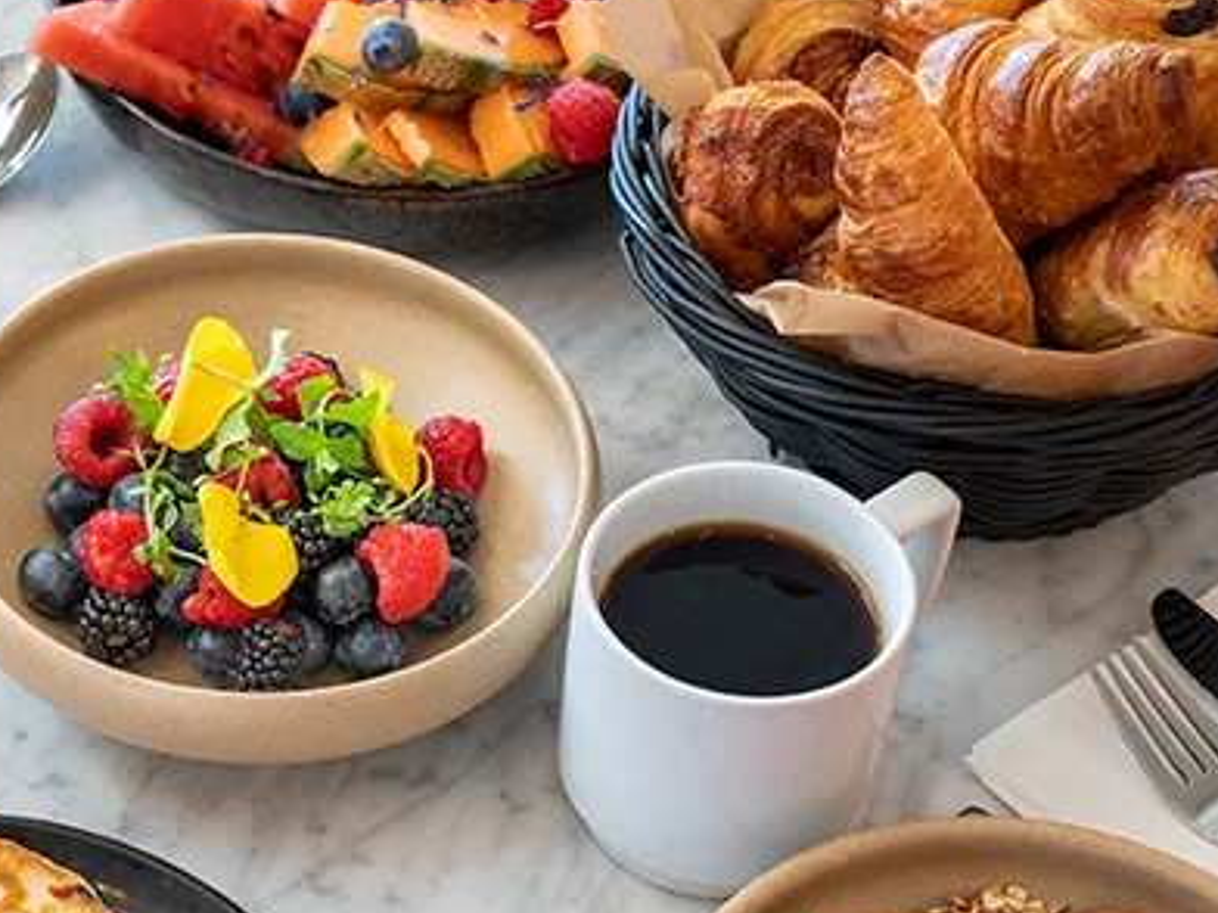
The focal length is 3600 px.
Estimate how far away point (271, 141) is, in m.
1.066
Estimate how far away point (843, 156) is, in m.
0.908
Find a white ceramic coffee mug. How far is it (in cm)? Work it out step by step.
Location: (737, 746)
Opposite edges: (629, 871), (915, 473)
Span in the image = √((915 − 629)² + (871 − 473)²) = 490 px
True span ≈ 12.0 cm
Depth = focal length × true span / span in the image = 3600 × 12.0 / 490 = 88.2 cm
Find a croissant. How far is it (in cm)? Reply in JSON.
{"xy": [1194, 259], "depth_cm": 89.9}
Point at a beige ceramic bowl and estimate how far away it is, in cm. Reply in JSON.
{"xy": [340, 327], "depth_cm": 100.2}
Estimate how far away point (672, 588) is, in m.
0.890
